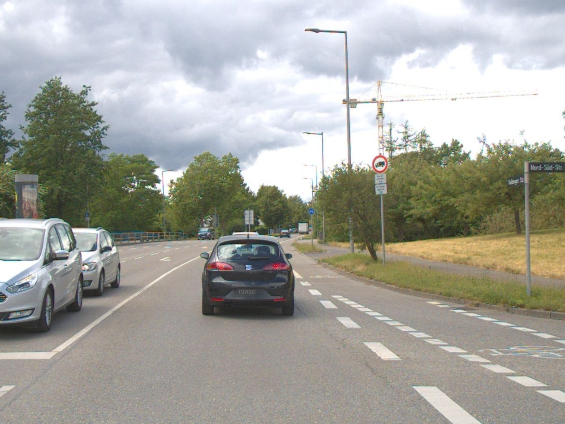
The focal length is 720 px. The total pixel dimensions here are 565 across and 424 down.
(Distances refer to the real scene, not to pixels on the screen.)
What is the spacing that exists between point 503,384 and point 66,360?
194 inches

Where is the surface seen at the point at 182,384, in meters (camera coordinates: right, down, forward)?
(-1.01, 1.66, 7.22)

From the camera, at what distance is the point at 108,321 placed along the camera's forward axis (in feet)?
39.8

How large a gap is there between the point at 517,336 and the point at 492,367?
110 inches

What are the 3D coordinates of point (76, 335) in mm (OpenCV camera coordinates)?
(-3036, 1744, 10518)

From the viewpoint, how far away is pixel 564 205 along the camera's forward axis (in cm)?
2635

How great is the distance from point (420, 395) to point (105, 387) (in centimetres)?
306

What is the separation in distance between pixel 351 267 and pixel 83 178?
1787 inches

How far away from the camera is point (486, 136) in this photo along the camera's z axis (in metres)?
40.1

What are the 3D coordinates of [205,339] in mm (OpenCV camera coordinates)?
(-1094, 1739, 10240)

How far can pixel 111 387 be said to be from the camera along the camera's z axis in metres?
7.05

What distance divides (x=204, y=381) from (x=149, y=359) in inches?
56.9

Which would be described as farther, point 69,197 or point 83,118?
point 83,118

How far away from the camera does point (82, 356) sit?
870 centimetres

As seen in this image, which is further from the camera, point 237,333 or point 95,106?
point 95,106

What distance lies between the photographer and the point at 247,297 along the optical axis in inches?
488

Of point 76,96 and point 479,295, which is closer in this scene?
point 479,295

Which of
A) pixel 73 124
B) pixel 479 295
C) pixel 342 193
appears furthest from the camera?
pixel 73 124

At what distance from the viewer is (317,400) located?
6710 millimetres

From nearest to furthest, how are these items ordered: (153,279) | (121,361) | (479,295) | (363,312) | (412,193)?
(121,361)
(363,312)
(479,295)
(153,279)
(412,193)

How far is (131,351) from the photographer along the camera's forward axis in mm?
9133

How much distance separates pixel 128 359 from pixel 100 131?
66.5 meters

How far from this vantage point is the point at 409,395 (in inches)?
275
